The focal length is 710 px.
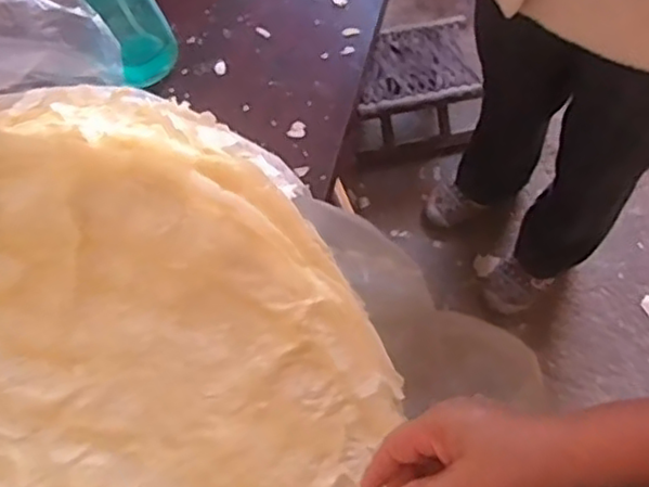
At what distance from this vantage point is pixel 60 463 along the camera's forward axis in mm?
507

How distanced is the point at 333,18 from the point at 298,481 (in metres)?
0.494

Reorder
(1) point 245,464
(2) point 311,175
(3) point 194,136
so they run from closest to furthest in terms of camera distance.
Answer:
(1) point 245,464
(3) point 194,136
(2) point 311,175

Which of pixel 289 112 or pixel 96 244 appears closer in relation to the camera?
pixel 96 244

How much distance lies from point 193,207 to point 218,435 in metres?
0.161

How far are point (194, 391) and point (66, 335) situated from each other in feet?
0.343

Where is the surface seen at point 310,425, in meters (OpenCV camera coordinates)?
(-0.009, 0.123, 0.495)

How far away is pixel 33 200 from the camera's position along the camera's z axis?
1.771 feet

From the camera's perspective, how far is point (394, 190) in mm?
1557

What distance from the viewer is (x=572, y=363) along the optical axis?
1.367 meters

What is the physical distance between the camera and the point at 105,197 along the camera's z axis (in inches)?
20.95

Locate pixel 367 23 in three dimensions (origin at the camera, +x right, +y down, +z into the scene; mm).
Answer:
(48, -244, 766)

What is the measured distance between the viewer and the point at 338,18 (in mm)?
767

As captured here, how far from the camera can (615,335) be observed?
138.5cm

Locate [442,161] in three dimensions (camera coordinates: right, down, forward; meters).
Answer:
(0.261, -0.184, 1.545)

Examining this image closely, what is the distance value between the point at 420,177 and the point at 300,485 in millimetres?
1136

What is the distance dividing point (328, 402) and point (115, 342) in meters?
0.162

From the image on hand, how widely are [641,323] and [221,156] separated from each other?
44.45 inches

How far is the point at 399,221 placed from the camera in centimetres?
155.3

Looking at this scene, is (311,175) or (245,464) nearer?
(245,464)

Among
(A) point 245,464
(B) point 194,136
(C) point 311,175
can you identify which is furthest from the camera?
(C) point 311,175

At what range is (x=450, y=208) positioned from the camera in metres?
1.444
